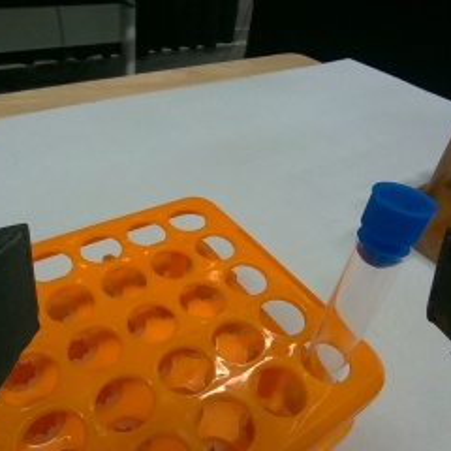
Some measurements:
Operator: Along whichever side is longest, how long is the blue cap at pixel (399, 209)?
Robot: 0.9 in
Operator: How wide is the blue cap at pixel (399, 209), for grasping purposes?
Robot: 0.6 in
Operator: What depth would a depth sensor at the camera report for the blue cap at pixel (399, 209)?
Robot: 4.0 in
